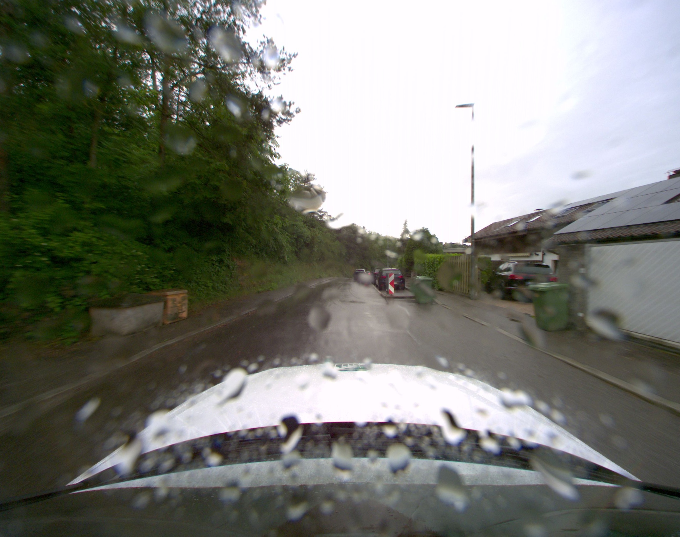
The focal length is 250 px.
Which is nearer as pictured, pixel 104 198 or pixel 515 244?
pixel 104 198

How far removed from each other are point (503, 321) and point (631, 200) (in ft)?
42.6

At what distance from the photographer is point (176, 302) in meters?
6.76

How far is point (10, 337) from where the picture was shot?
15.9ft

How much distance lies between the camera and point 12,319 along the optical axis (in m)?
5.15

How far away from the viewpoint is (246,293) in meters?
13.1

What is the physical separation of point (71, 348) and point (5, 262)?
275 cm

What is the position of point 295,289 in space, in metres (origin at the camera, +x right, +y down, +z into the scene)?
(-3.28, 1.51, 16.88)

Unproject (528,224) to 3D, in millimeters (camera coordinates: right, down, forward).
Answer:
(13775, -3181, 19074)

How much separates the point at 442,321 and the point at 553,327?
2.44 meters

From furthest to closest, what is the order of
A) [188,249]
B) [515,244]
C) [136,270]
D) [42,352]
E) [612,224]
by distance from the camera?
1. [515,244]
2. [612,224]
3. [188,249]
4. [136,270]
5. [42,352]

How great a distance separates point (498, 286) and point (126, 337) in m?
13.4

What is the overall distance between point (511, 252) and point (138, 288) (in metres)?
24.4

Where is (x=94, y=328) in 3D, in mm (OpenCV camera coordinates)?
(-5529, 1348, 5615)

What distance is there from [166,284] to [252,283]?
6175 millimetres

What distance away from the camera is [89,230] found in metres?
5.71

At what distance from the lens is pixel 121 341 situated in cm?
516

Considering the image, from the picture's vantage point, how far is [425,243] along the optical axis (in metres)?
21.9

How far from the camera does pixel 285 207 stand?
30.0 feet

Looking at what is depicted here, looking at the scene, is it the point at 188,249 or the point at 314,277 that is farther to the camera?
the point at 314,277

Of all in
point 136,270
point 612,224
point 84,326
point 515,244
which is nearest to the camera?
point 84,326

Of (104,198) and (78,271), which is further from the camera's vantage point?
(104,198)

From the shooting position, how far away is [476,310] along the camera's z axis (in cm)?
825
